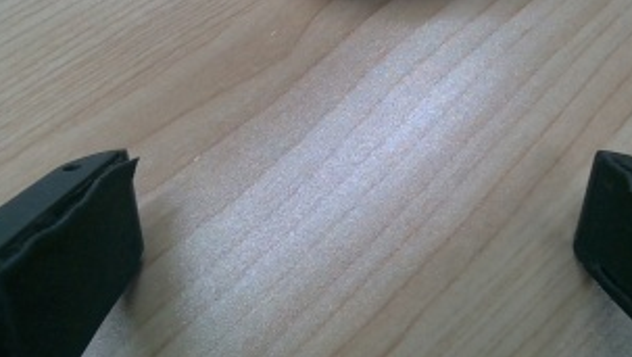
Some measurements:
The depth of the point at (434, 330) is 91 millimetres.
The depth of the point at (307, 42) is 118 millimetres.
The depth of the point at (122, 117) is 111 millimetres.
